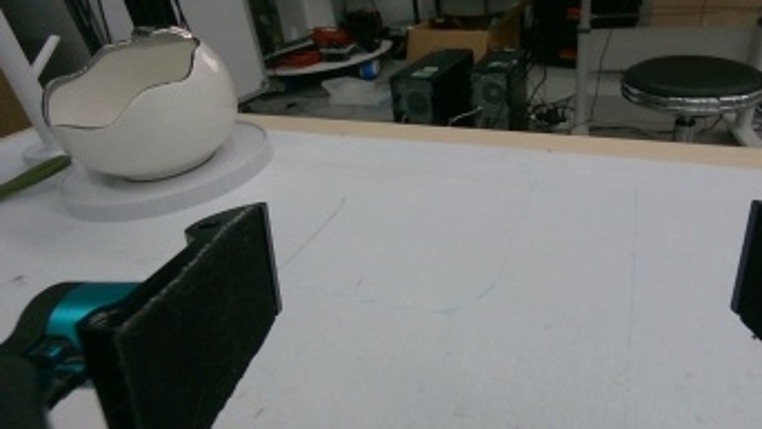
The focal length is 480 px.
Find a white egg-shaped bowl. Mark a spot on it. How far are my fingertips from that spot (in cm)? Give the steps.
Where the fingertips would meet: at (490, 239), depth: about 11.2 cm
White egg-shaped bowl: at (138, 103), depth: about 33.1 cm
Forward = object depth - fingertip depth = 33.1 - 11.2 = 21.9 cm
Right of the fingertips: about -22.5 cm
Down from the fingertips: about -7.8 cm
Distance = sqrt(forward^2 + right^2 + down^2) = sqrt(21.9^2 + (-22.5)^2 + (-7.8)^2) = 32.4 cm
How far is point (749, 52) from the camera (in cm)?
155.0
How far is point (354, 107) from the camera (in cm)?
255.1
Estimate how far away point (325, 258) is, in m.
0.297
